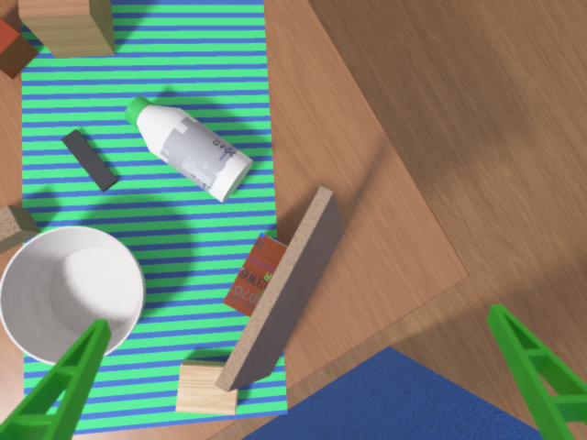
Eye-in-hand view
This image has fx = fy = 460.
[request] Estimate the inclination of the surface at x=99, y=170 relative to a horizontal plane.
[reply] 0 deg
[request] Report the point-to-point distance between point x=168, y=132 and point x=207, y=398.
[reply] 10.3 inches
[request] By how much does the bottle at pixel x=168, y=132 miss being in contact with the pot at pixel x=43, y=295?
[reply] 3.5 inches
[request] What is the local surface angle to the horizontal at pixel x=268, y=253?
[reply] 0 deg
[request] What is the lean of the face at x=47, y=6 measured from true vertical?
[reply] 90 deg
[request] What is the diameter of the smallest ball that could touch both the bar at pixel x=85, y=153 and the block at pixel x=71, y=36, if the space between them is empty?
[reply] 3.2 inches
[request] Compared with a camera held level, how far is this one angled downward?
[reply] 82 deg
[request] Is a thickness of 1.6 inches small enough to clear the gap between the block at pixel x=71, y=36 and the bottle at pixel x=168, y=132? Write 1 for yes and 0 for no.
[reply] 1
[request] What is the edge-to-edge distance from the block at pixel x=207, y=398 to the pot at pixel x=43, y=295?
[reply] 2.3 inches
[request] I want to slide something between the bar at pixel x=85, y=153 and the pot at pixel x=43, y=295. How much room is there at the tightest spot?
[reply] 2.0 inches
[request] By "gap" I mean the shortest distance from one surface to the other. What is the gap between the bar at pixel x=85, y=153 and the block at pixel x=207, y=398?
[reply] 7.6 inches
